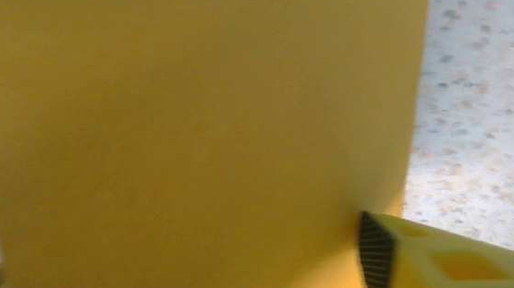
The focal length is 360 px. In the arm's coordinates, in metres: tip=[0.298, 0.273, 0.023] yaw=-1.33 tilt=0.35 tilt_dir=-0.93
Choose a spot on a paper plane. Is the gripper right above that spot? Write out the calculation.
Paper plane: at (190, 113)
Where the gripper would land: (271, 232)
Gap right in the image ≈ -0.019 m
Gap up in the image ≈ 0.042 m
Image right, in the arm's axes = (cos(yaw), sin(yaw)) = (cos(-1.33), sin(-1.33)) = (0.238, -0.971)
Image up, in the arm's axes = (-sin(yaw), cos(yaw)) = (0.971, 0.238)
Move = gap right · image right + gap up · image up = -0.019 · (0.238, -0.971) + 0.042 · (0.971, 0.238) = (0.036, 0.028) m
Goal = tip + move = (0.298, 0.273) + (0.036, 0.028) = (0.334, 0.301) m
Distance to move = √(0.036² + 0.028²) = 0.046 m
Lined up (within 0.02 m)? 0.046 ≥ 0.02, so no
